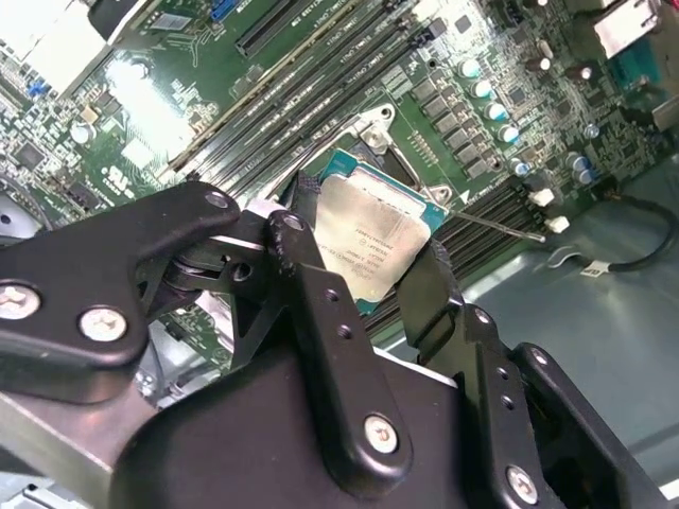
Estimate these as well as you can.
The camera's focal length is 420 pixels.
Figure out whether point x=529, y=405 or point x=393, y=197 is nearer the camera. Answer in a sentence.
It's point x=529, y=405.
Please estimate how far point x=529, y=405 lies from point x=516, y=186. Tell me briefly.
Best guess: 15.3cm.
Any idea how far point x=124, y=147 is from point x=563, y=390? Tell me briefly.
22.8cm or so.
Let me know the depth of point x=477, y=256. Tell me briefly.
Around 25.8cm.
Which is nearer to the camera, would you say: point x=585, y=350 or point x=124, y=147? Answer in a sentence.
The closer one is point x=585, y=350.
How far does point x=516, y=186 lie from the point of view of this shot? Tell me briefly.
Roughly 23.1cm.
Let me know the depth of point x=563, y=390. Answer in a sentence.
It's about 10.4cm away.
